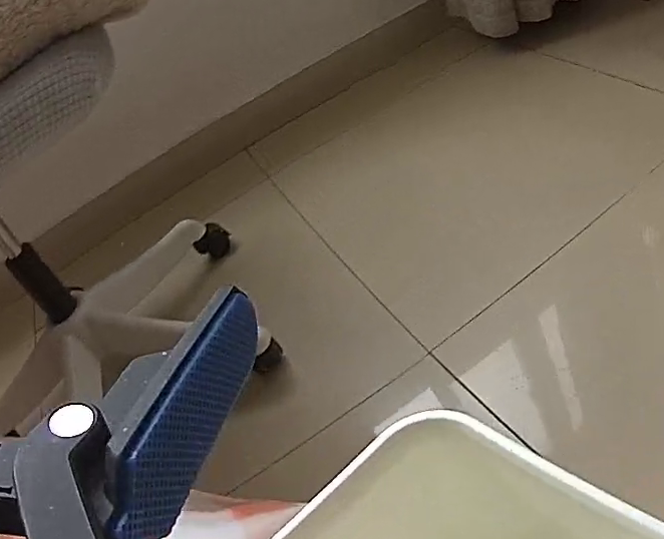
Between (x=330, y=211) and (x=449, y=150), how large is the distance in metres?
0.232

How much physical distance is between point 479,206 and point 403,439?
591mm

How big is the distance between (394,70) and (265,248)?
1.833 ft

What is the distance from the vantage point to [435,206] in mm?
956

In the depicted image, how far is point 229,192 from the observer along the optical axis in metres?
1.245

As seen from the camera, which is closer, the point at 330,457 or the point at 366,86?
the point at 330,457

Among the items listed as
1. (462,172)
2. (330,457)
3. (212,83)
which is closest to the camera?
(330,457)

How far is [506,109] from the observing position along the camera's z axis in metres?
1.061

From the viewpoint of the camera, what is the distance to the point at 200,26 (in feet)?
3.921

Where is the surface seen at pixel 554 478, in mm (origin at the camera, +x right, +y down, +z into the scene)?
(115, 121, 317)

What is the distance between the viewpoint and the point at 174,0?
3.768 feet

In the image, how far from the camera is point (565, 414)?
0.625 meters

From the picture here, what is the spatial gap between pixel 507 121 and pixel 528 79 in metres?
0.139

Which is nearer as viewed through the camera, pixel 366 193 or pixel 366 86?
pixel 366 193

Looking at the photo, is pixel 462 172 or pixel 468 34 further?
pixel 468 34

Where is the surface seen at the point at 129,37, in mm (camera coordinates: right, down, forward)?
(-430, -440, 1154)

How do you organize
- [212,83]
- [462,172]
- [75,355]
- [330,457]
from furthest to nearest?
[212,83] > [462,172] > [75,355] > [330,457]

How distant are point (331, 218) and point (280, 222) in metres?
0.102

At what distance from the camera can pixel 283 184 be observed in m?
1.185

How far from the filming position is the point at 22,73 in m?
0.492

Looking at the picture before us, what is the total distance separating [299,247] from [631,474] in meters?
0.638

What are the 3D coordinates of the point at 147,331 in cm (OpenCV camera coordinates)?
(-25.3, 9.1, 82.2)

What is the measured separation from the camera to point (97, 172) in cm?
126.8
